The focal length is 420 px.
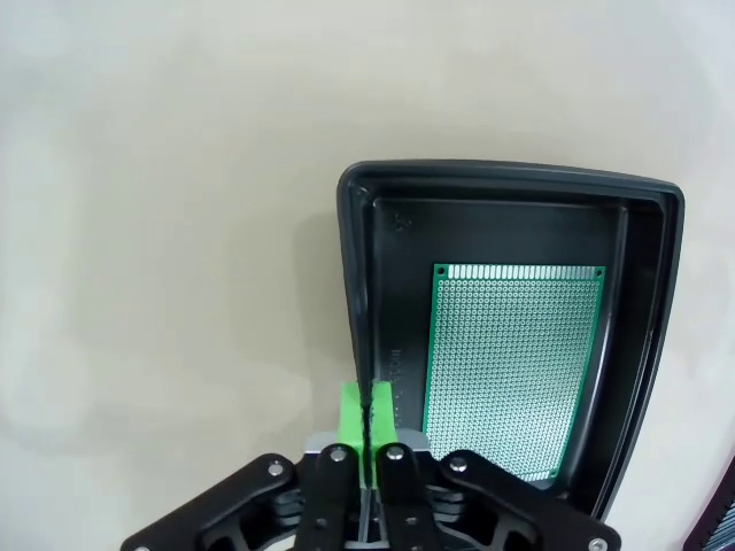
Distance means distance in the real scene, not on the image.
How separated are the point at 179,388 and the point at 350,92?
0.149 m

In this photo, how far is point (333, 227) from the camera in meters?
0.159

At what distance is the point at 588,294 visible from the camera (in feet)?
0.552

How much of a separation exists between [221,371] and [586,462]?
7.51 inches

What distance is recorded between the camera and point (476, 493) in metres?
0.090

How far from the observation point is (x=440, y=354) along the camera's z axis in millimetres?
173

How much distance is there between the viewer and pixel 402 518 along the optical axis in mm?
80

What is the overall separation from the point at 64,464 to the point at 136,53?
23.4 cm

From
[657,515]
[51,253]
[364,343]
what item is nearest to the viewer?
[364,343]

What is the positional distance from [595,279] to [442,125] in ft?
0.314

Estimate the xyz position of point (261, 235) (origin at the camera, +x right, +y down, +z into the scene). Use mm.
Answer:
(-42, -17, 158)

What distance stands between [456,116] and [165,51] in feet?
0.398

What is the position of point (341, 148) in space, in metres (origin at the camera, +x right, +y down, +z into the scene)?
(-0.010, -0.050, 0.151)

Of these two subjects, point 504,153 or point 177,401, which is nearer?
point 504,153

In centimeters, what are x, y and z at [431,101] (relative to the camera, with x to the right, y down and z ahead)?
(2.4, -6.8, 14.7)

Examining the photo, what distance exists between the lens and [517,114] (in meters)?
0.149

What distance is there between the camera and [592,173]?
12.7cm

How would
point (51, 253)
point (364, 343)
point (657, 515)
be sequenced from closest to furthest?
point (364, 343), point (51, 253), point (657, 515)

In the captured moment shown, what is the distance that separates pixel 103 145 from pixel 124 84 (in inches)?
1.09

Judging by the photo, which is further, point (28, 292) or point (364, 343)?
point (28, 292)

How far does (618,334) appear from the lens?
16.7 cm

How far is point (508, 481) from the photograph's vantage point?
9.0 cm

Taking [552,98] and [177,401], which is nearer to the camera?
[552,98]
